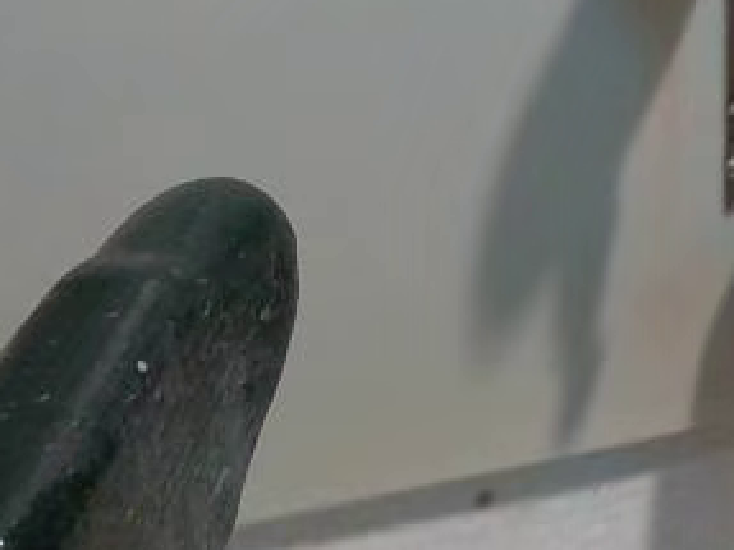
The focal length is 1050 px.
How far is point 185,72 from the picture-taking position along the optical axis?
6.48 inches

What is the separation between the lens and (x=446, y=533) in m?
0.223

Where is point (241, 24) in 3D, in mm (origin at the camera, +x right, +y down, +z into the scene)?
(-19, -39, 164)

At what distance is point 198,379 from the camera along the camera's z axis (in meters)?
0.080

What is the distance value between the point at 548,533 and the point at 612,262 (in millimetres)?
65

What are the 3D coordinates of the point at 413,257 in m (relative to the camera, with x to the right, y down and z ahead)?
(0.009, -0.003, 0.191)

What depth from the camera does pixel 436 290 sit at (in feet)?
0.641

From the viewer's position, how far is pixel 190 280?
81mm

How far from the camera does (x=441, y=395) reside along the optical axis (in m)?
0.207

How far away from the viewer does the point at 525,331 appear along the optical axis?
0.207 meters

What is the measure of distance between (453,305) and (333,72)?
0.052 metres

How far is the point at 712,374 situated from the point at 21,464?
7.55 inches

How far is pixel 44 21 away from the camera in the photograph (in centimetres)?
15.6

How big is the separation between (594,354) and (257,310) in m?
0.135

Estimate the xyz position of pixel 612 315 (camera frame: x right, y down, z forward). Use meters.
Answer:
(0.051, 0.009, 0.212)

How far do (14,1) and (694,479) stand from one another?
17.8cm

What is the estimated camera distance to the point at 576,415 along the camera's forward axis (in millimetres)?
221
